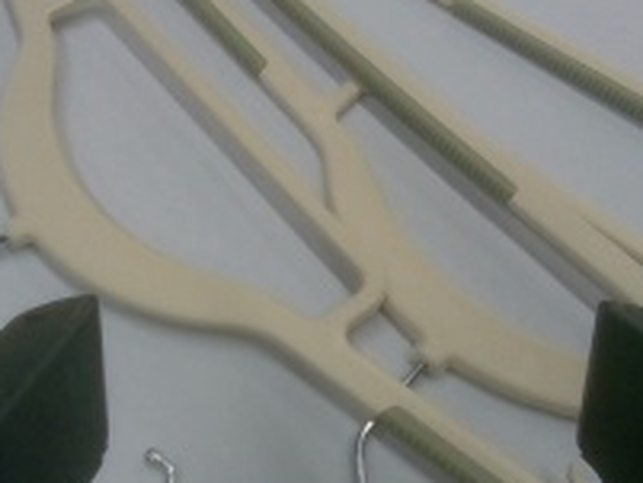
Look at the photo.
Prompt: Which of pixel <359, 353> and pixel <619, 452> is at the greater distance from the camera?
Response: pixel <359, 353>

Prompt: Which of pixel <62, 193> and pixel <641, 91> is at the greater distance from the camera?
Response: pixel <641, 91>

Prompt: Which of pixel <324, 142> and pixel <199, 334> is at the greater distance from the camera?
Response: pixel <324, 142>

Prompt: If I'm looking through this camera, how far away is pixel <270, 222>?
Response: 20.4 centimetres

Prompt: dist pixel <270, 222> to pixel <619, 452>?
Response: 12.8 centimetres

